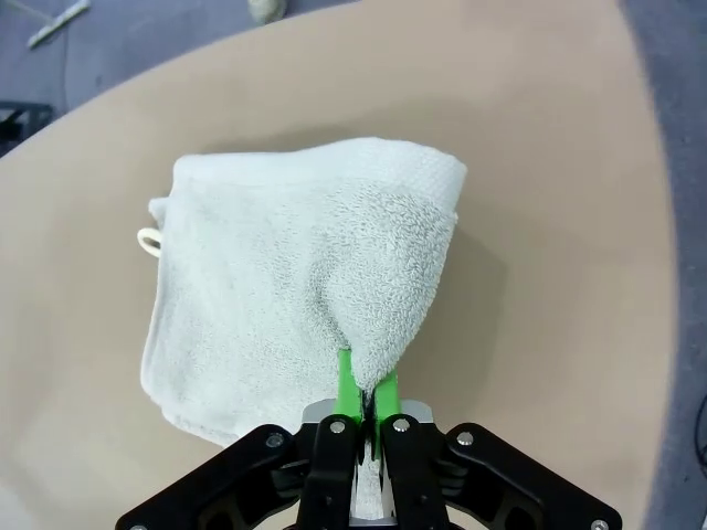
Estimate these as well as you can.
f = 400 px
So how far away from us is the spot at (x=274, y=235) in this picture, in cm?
Estimated at 16.2 centimetres.
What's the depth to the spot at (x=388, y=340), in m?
About 0.125 metres from the camera.
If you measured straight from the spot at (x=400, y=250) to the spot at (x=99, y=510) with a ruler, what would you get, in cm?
It comes to 39.5 centimetres.
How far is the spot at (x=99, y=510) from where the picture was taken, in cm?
It's roughly 28.7 centimetres from the lens.
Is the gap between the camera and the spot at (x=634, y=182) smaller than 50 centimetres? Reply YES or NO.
YES
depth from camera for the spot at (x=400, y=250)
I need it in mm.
That's 125 millimetres.
